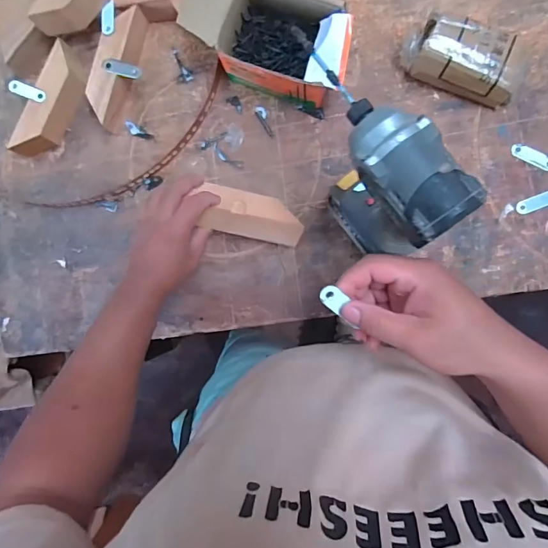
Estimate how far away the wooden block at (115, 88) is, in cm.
55.0
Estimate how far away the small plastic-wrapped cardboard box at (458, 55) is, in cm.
49.8
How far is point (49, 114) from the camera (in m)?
0.535
